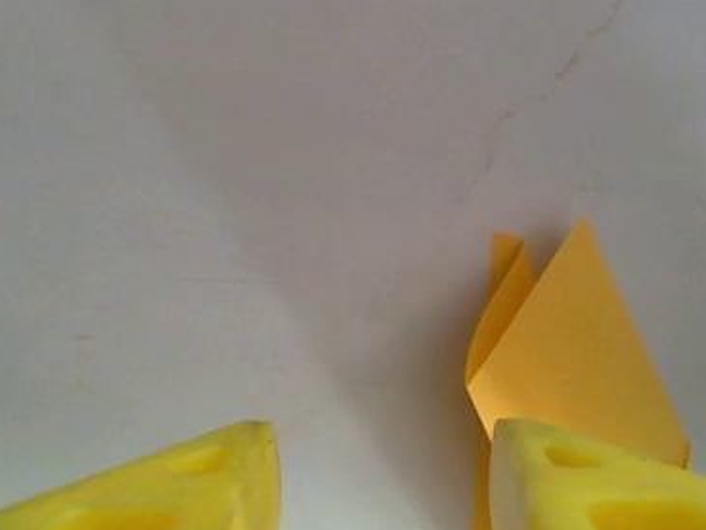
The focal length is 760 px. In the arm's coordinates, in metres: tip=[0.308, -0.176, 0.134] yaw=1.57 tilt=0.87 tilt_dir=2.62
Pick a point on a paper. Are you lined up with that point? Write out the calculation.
Paper: pixel (573, 345)
Going straight down, the gripper lands at: (150, 428)
Error right in the image: about 0.136 m
Error up in the image: about 0.023 m
Image right, in the arm's axes = (cos(yaw), sin(yaw)) = (cos(1.57), sin(1.57)) = (0.001, 1.000)
Image up, in the arm's axes = (-sin(yaw), cos(yaw)) = (-1.000, 0.001)
Move = error right * image right + error up * image up = 0.136 * (0.001, 1.000) + 0.023 * (-1.000, 0.001) = (-0.023, 0.136) m
Goal = tip + move = (0.308, -0.176) + (-0.023, 0.136) = (0.285, -0.040) m
Distance to move = sqrt((-0.023)^2 + 0.136^2) = 0.138 m
Lined up (within 0.02 m)? 0.138 >= 0.02, so no
